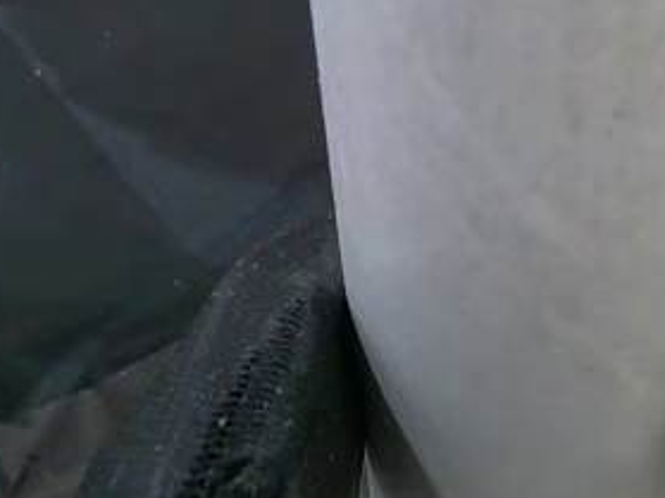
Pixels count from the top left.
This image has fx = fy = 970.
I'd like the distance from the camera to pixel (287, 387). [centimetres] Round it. It's 7cm away.
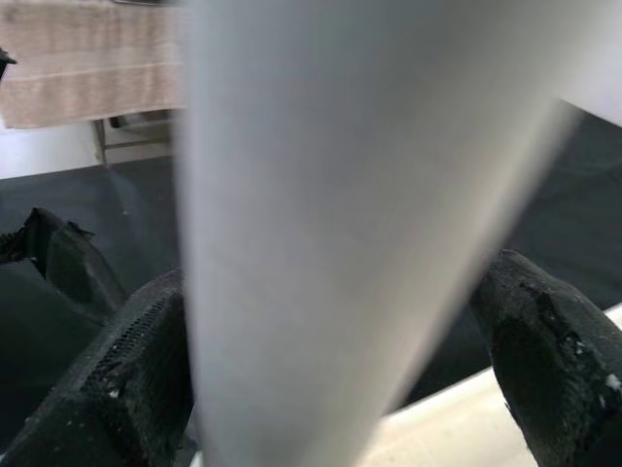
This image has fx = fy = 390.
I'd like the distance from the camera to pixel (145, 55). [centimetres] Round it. It's 63cm away.
